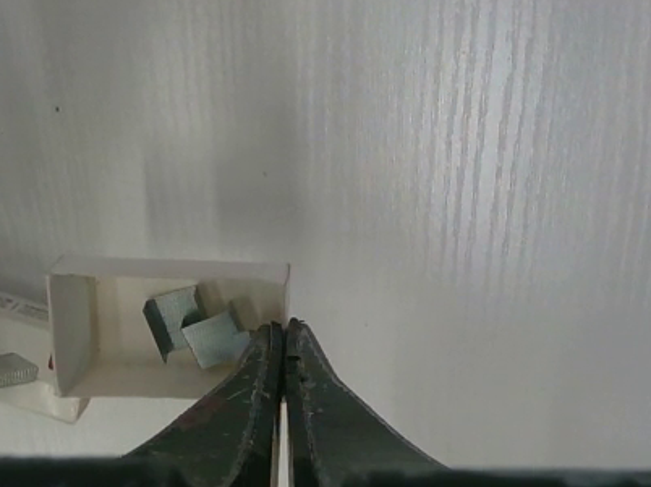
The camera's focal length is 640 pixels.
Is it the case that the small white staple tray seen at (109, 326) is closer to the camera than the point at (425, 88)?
Yep.
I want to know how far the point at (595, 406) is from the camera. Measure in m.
0.210 m.
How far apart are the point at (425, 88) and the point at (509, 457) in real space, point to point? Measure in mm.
128 mm.
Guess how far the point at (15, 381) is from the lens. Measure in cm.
18.9 cm.
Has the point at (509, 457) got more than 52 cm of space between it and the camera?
Nope.
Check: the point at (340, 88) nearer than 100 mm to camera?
Nope.
